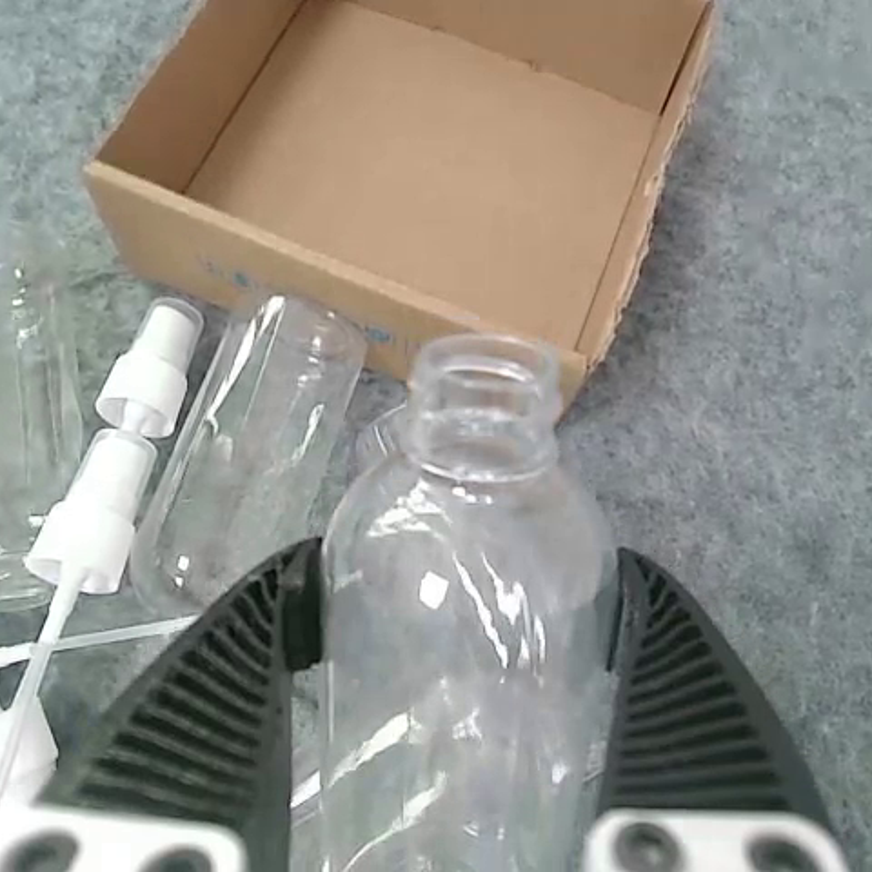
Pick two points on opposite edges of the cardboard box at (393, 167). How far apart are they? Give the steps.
True size ≈ 17.2 cm
Edges: (115, 130), (657, 203)
Size in the image = √((657 - 115)² + (203 - 130)²) = 547 px
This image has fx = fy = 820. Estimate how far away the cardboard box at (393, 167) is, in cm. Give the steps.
Distance from the camera = focal length · true size / size in the image = 820 · 17.2 / 547 = 25.8 cm
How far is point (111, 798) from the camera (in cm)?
7.9
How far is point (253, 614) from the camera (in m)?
0.111
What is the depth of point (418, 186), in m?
0.316
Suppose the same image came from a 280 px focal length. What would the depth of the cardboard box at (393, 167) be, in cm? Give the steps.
Distance from the camera = focal length · true size / size in the image = 280 · 17.2 / 547 = 8.8 cm
